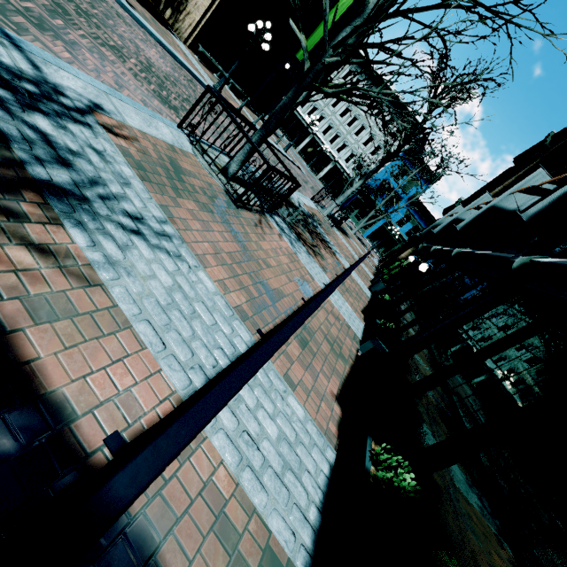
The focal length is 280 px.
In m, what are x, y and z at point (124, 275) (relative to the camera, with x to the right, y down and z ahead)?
(-1.32, -0.07, 2.35)

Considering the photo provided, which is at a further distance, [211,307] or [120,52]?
[120,52]

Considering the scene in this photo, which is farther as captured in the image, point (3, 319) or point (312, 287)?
point (312, 287)

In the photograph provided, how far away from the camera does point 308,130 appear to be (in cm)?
3953

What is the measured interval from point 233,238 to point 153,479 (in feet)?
13.6

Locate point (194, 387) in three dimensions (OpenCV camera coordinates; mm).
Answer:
(-692, 809, 2203)

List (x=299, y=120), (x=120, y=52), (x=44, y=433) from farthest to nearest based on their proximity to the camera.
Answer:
(x=299, y=120) → (x=120, y=52) → (x=44, y=433)

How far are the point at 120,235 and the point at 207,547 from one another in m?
2.44

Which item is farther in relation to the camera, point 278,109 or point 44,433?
point 278,109

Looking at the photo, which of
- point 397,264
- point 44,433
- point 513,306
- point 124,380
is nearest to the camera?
point 44,433

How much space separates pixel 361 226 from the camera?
2575cm

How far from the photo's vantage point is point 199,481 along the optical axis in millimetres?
1823

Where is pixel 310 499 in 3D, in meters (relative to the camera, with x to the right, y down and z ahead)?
(0.23, 1.84, 2.42)

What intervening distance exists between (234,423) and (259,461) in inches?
13.8

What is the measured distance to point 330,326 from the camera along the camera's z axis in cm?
559

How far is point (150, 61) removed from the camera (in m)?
8.01

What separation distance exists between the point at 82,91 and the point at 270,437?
475 cm

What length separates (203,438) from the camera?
80.0 inches

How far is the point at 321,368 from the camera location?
4.16 m

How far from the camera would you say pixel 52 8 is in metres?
4.99

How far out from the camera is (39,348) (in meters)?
1.59

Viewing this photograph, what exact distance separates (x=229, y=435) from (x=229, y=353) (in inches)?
29.9

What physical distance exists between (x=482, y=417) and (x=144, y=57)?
10932mm
